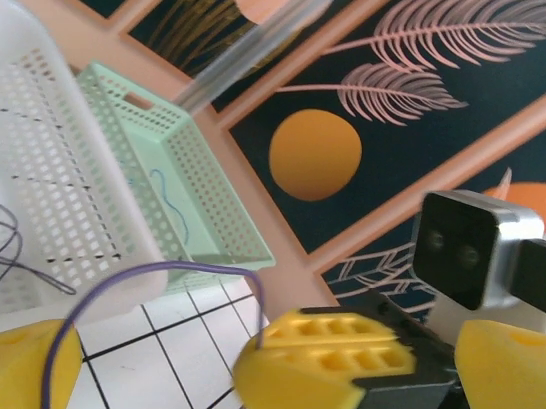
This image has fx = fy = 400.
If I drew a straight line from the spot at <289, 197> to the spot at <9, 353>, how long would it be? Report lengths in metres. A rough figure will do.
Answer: Straight-line distance, the spot at <289, 197> to the spot at <9, 353>: 0.71 m.
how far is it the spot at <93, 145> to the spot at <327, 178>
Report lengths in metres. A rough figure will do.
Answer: Measured point to point, the spot at <93, 145> and the spot at <327, 178> are 0.47 m apart.
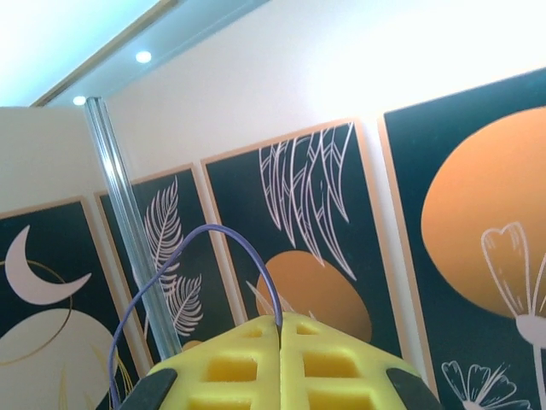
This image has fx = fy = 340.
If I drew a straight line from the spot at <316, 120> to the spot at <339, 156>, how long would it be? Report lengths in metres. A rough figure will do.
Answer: Straight-line distance, the spot at <316, 120> to the spot at <339, 156>: 0.07 m.
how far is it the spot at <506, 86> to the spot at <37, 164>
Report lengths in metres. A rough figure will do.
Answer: Measured point to point, the spot at <506, 86> and the spot at <37, 164> are 0.81 m apart.
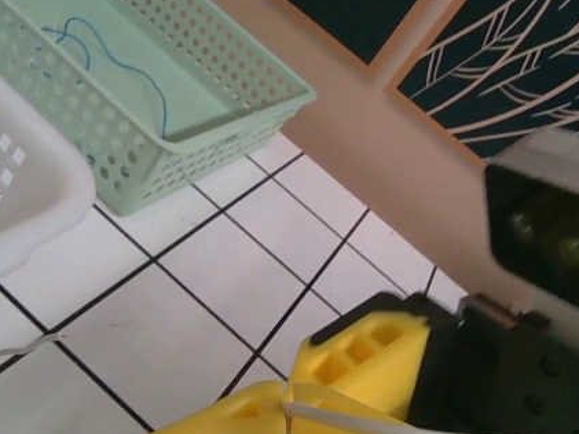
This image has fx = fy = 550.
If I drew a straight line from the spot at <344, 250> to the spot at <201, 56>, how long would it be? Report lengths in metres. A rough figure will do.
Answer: Straight-line distance, the spot at <344, 250> to the spot at <201, 56>: 0.27 m.
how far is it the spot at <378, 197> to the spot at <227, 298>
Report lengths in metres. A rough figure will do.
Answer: Measured point to point, the spot at <378, 197> and the spot at <227, 298> are 0.33 m apart.
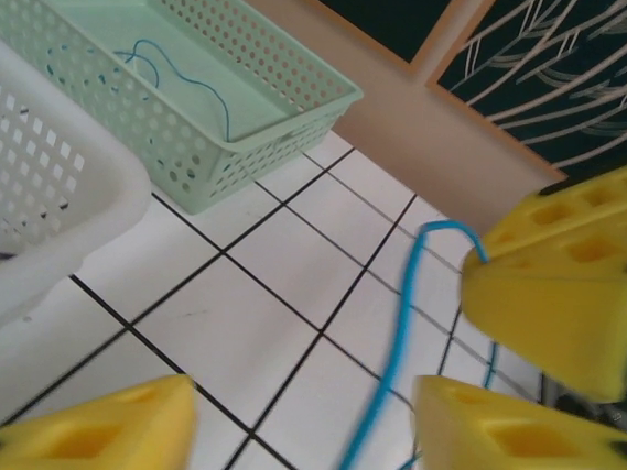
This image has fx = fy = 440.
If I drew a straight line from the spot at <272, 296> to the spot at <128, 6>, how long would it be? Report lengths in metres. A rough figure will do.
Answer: Straight-line distance, the spot at <272, 296> to the spot at <128, 6>: 0.45 m.
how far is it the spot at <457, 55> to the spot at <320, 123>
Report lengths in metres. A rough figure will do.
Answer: Measured point to point, the spot at <457, 55> and the spot at <320, 123> are 0.21 m apart.
